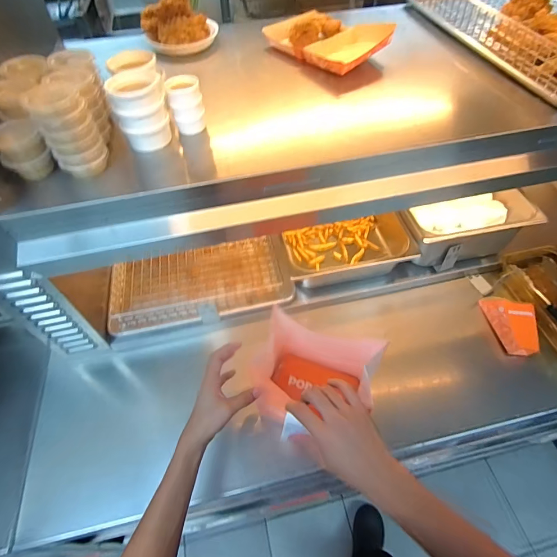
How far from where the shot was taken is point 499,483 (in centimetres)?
136.9

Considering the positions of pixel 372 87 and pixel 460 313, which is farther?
pixel 460 313

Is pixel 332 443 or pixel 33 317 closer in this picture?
pixel 332 443

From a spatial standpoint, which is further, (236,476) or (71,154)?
(236,476)

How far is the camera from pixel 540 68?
0.668 meters

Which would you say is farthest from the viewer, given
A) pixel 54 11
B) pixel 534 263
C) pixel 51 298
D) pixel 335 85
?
pixel 54 11

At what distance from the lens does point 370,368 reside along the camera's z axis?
533mm

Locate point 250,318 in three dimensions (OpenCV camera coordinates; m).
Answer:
(-0.068, 0.098, 0.889)

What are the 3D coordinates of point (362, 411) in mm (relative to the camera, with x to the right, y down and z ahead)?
(105, 165, 456)

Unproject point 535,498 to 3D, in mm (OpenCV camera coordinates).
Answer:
(932, 794, 1337)

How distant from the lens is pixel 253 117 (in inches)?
26.78

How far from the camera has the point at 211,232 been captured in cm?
62.1

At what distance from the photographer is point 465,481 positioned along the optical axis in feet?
4.656

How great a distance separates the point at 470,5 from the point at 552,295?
2.402ft

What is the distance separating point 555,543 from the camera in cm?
127.9

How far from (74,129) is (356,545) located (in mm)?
1478

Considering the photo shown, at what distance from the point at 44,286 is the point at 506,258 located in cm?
106.4

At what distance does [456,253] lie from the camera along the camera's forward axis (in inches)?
34.43

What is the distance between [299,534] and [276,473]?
602 millimetres

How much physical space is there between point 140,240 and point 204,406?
284 millimetres

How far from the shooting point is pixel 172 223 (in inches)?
23.40

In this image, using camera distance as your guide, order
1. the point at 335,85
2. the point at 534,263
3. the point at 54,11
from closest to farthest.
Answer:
the point at 335,85 < the point at 534,263 < the point at 54,11

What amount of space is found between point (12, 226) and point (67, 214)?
7.7cm
